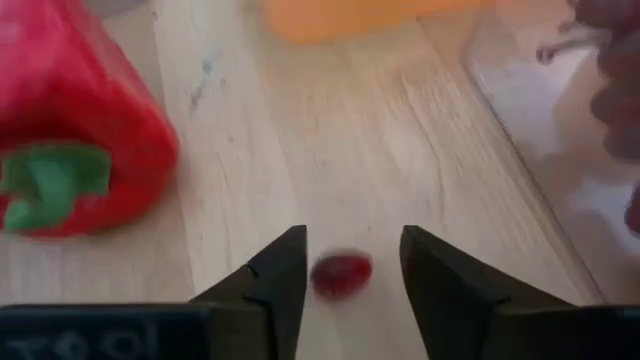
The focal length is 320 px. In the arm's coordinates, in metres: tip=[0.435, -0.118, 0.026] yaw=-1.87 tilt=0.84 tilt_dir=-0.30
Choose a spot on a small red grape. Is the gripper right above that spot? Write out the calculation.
Small red grape: at (341, 273)
Going straight down, the gripper lands at: (350, 250)
Error right in the picture ~ -0.003 m
Error up in the picture ~ -0.009 m
Picture right, in the arm's axes = (cos(yaw), sin(yaw)) = (cos(-1.87), sin(-1.87)) = (-0.295, -0.956)
Picture up, in the arm's axes = (-sin(yaw), cos(yaw)) = (0.956, -0.295)
Move = error right * picture right + error up * picture up = -0.003 * (-0.295, -0.956) + (-0.009) * (0.956, -0.295) = (-0.008, 0.006) m
New position = tip + move = (0.435, -0.118) + (-0.008, 0.006) = (0.427, -0.112) m
Length of the move = sqrt((-0.008)**2 + 0.006**2) = 0.010 m
Lined up (within 0.02 m)? 0.010 < 0.02, so yes
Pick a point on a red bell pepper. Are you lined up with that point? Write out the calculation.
Red bell pepper: at (69, 120)
Going straight down, the gripper lands at: (350, 250)
Error right in the picture ~ -0.079 m
Error up in the picture ~ 0.020 m
Picture right, in the arm's axes = (cos(yaw), sin(yaw)) = (cos(-1.87), sin(-1.87)) = (-0.295, -0.956)
Picture up, in the arm's axes = (-sin(yaw), cos(yaw)) = (0.956, -0.295)
Move = error right * picture right + error up * picture up = -0.079 * (-0.295, -0.956) + 0.020 * (0.956, -0.295) = (0.042, 0.070) m
New position = tip + move = (0.435, -0.118) + (0.042, 0.070) = (0.477, -0.048) m
Length of the move = sqrt(0.042**2 + 0.070**2) = 0.082 m
Lined up (within 0.02 m)? 0.082 >= 0.02, so no
